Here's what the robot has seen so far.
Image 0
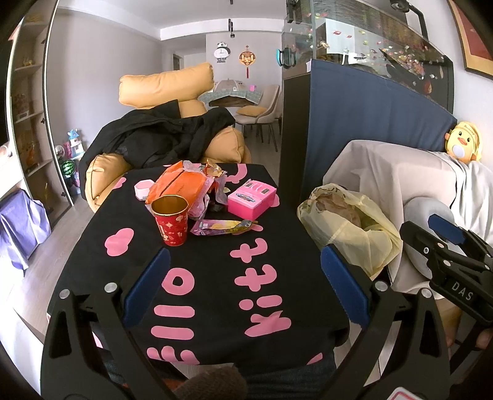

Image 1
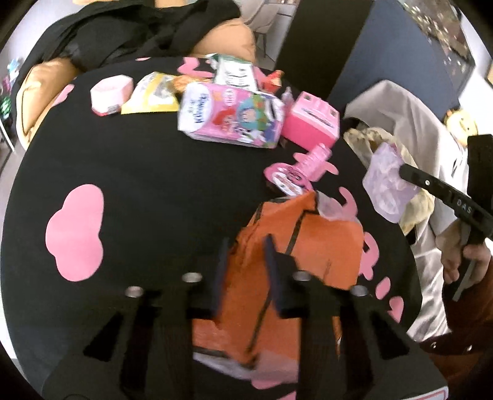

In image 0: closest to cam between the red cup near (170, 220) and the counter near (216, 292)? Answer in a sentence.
The counter is the nearer one.
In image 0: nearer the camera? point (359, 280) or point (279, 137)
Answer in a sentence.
Point (359, 280) sits closer.
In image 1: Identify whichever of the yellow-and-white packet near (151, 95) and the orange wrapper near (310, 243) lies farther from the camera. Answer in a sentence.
I think the yellow-and-white packet.
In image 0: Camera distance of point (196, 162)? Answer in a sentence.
I'd estimate 0.780 m.
